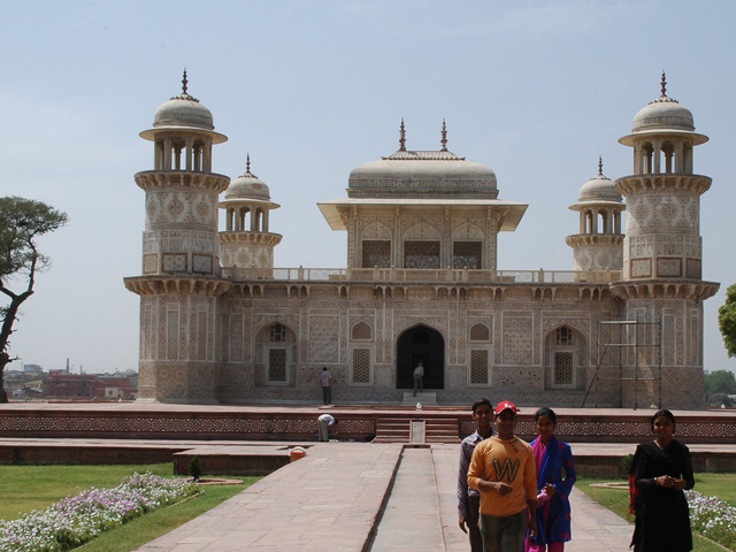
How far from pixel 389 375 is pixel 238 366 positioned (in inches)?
177

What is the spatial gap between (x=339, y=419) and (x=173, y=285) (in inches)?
432

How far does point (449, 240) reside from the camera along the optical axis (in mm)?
34184

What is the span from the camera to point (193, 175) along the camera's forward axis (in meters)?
30.7

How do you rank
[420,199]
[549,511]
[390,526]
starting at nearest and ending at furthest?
1. [549,511]
2. [390,526]
3. [420,199]

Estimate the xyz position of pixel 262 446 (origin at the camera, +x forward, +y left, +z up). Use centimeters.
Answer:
(1818, 178, -289)

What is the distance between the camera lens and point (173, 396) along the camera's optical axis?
2977cm

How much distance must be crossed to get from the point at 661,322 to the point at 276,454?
1639 centimetres

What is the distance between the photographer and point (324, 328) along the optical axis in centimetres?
3220

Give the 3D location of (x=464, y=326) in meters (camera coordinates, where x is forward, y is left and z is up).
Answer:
(31.85, -2.85, -1.49)

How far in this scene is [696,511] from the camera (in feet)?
35.3

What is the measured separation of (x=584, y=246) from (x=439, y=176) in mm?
7360

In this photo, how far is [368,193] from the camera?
34839 mm

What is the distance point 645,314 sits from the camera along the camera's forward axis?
29.9 m

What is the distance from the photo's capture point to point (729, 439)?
2073 cm

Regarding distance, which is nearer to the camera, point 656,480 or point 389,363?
point 656,480

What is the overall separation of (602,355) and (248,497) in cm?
2054

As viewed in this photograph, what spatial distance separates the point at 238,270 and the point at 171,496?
20805 millimetres

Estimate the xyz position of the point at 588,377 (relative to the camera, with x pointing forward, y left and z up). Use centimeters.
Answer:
(3145, -649, -300)

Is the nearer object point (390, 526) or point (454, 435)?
point (390, 526)

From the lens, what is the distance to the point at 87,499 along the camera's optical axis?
10938mm

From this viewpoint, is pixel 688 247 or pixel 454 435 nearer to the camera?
pixel 454 435

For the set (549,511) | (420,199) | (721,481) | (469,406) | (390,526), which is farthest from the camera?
(420,199)
